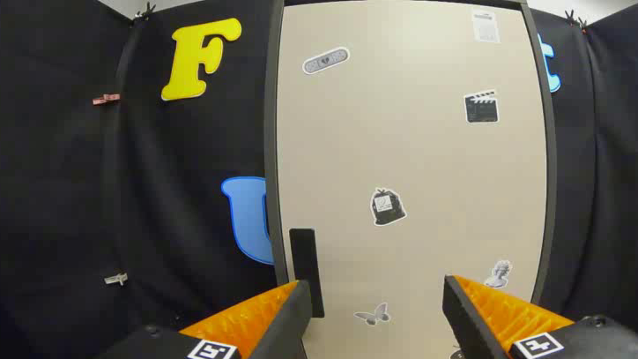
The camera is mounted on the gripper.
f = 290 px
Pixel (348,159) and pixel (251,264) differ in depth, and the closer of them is pixel (348,159).
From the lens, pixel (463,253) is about 0.296 metres away.
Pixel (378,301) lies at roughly 0.318 metres from the camera.
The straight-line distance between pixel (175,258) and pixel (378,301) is 0.720 metres.
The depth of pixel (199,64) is 0.797 metres.
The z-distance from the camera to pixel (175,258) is 0.799 metres.
